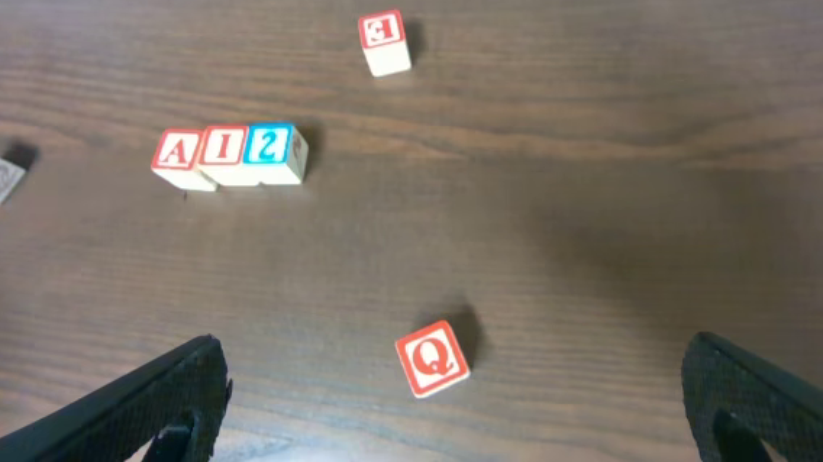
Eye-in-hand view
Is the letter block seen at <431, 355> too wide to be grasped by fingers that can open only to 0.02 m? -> Yep
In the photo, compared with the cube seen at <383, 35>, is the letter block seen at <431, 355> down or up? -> down
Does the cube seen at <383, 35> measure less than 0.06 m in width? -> Yep
